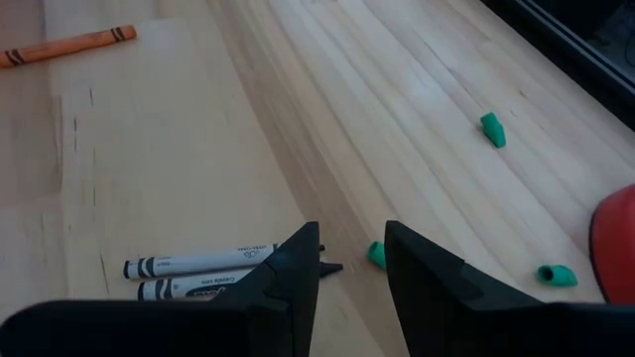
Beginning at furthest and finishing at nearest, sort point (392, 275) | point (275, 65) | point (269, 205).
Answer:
point (275, 65)
point (269, 205)
point (392, 275)

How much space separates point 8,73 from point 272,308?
25.2cm

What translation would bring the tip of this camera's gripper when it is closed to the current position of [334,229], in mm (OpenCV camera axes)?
(-3, 8, 62)

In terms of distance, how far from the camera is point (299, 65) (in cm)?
23.9

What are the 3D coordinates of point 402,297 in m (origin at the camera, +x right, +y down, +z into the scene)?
(0.022, 0.032, 0.088)

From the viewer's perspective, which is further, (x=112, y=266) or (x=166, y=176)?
(x=166, y=176)

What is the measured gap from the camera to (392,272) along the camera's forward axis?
0.314 ft

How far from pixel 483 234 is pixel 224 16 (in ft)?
0.82

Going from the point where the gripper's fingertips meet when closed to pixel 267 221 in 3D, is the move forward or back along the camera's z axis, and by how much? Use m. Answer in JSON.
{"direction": "forward", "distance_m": 0.059}

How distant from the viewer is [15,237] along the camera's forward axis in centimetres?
14.6

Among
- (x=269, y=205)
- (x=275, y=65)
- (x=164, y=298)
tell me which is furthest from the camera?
(x=275, y=65)

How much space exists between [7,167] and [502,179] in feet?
0.93

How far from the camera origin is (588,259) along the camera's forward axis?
7.23 inches

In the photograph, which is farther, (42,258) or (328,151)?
(328,151)

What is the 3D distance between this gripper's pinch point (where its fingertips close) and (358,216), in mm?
69

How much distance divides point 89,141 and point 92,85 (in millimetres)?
46

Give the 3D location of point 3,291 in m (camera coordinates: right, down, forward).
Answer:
(-0.133, 0.047, 0.134)

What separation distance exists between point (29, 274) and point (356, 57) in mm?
239

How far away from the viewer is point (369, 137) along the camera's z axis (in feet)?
0.69

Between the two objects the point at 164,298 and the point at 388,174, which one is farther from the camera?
the point at 388,174

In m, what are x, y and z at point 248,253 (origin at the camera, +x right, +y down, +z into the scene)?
(-0.035, 0.035, 0.155)

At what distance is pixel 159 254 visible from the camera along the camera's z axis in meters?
0.15

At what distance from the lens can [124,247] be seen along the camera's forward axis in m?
0.15

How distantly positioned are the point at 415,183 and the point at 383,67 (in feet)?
0.35

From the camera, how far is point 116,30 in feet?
0.73

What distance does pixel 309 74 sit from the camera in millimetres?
235

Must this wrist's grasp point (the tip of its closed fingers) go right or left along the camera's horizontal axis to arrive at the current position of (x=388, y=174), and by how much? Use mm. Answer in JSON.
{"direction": "right", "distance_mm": 30}
